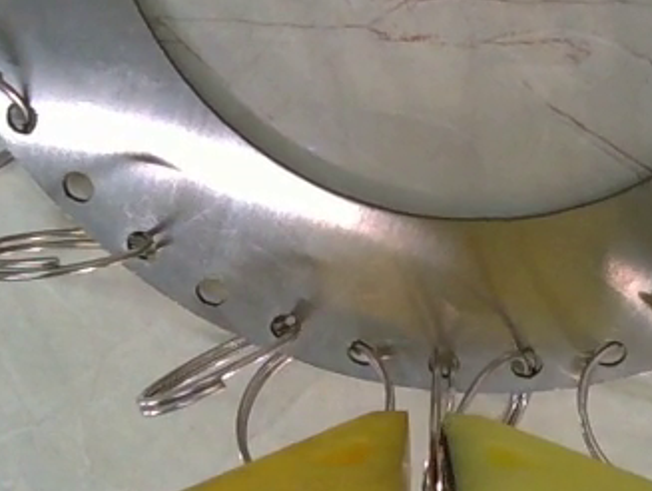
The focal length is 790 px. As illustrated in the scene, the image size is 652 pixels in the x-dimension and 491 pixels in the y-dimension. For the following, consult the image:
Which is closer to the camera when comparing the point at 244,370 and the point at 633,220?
the point at 633,220

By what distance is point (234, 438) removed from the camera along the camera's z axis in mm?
128

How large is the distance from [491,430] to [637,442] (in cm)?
4.2

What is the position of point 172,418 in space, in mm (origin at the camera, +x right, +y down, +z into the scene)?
(-23, 26, 128)

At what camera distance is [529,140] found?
0.317 ft

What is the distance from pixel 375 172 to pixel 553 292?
29 millimetres

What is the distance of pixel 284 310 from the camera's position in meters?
0.115

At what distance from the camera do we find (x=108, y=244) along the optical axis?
115 mm

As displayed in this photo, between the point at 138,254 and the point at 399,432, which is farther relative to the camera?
the point at 138,254

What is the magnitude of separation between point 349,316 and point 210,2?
0.154ft

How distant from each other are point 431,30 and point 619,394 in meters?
0.059

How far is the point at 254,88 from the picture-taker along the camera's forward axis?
101 mm

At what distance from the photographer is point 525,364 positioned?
11.2cm

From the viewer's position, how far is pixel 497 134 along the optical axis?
97 millimetres

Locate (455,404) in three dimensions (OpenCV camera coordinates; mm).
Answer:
(19, 23, 116)

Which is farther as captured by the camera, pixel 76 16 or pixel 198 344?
pixel 198 344

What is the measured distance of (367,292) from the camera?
0.111 m

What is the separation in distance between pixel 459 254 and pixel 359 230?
0.014 metres

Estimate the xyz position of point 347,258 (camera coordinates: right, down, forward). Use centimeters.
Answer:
(0.3, 0.2, 10.9)

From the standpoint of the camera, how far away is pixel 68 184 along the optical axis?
112 millimetres
